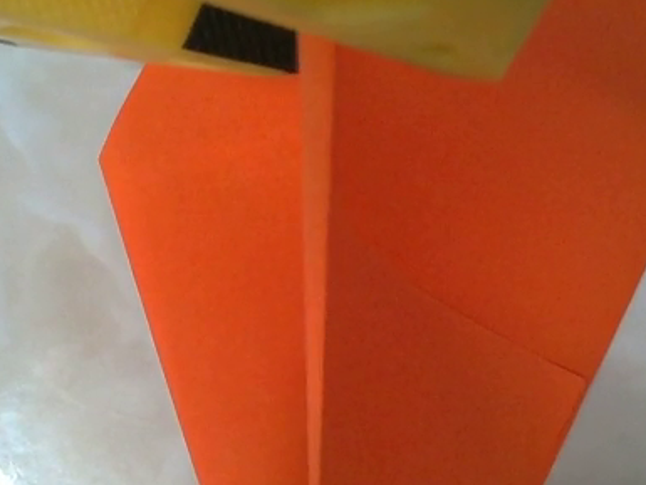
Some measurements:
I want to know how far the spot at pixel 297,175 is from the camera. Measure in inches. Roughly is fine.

5 inches

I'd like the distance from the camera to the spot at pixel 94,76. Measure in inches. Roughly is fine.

5 inches

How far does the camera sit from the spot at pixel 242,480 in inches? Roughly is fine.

4 inches

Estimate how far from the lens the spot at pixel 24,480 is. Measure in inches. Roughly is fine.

5 inches

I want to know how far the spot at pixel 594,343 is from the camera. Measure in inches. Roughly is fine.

4 inches

